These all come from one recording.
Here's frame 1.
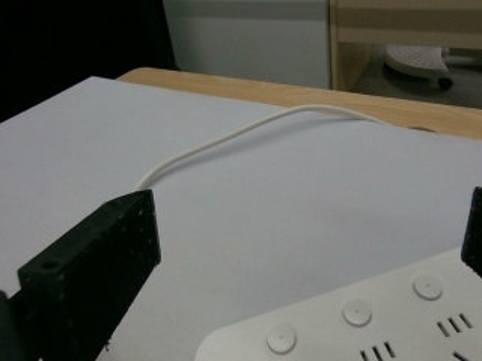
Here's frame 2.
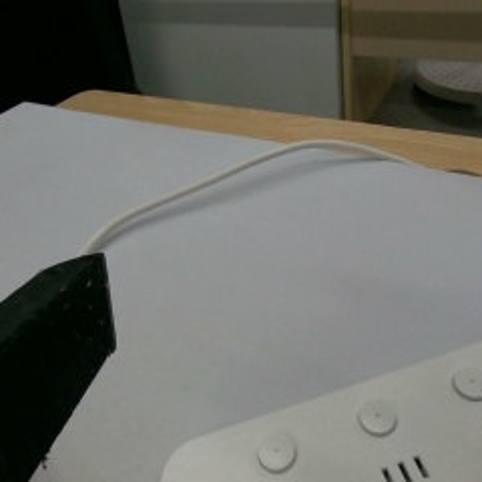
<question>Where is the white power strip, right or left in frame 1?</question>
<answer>Right</answer>
